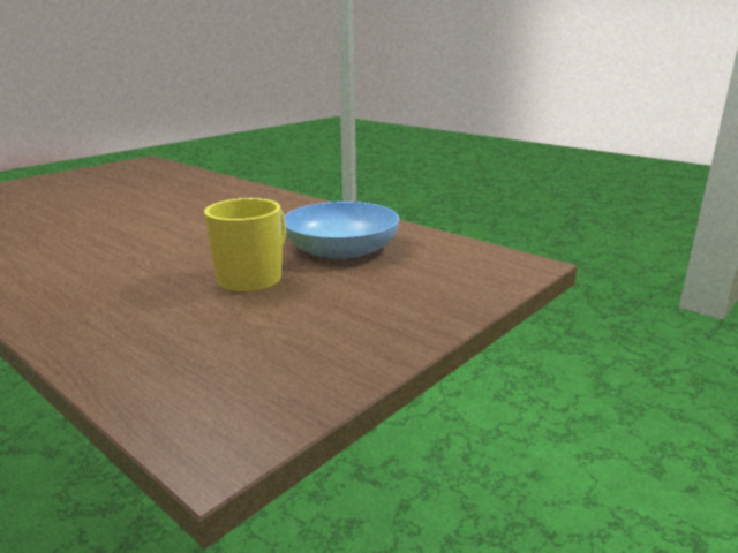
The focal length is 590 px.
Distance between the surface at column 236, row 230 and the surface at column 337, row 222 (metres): 0.259
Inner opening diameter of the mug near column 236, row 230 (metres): 0.084
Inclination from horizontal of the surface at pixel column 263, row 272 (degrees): 85
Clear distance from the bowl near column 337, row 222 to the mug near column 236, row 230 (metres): 0.007
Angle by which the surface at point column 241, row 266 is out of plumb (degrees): 4
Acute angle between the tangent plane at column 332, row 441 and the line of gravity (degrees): 0
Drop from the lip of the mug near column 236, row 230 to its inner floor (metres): 0.086
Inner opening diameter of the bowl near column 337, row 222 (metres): 0.164
